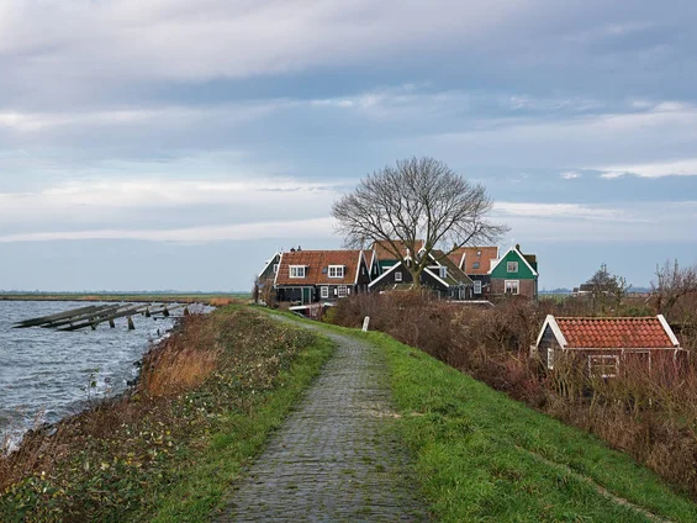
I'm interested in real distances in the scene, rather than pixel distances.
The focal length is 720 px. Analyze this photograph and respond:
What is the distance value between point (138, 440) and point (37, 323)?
2064 inches

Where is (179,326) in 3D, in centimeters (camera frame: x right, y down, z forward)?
(-1238, 475, 5284)

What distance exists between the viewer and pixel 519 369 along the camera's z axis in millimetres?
22041

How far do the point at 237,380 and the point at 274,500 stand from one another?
810 cm

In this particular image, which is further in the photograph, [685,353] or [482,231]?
[482,231]

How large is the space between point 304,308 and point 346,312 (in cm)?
1251

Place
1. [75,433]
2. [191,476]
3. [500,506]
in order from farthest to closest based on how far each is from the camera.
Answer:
1. [75,433]
2. [191,476]
3. [500,506]

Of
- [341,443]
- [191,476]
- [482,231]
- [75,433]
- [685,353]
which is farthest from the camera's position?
[482,231]

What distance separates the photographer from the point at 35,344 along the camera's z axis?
40117 mm

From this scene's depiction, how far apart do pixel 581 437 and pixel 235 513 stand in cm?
1054

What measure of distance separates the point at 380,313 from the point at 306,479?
31.9 metres

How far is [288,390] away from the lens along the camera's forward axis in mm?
15116

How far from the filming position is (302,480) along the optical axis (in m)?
8.44

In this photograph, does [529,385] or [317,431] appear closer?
[317,431]

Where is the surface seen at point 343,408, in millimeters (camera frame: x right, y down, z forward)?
(-92, 2730, 13382)

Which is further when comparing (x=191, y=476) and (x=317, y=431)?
(x=317, y=431)

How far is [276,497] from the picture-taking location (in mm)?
7818

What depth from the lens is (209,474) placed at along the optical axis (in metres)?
8.82

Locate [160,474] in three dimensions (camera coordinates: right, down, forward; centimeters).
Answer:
(-229, 260, 880)

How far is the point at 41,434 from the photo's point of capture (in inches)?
471

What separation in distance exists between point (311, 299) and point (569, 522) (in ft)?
196

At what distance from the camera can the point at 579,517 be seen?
7323 millimetres

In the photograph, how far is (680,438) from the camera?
13336mm
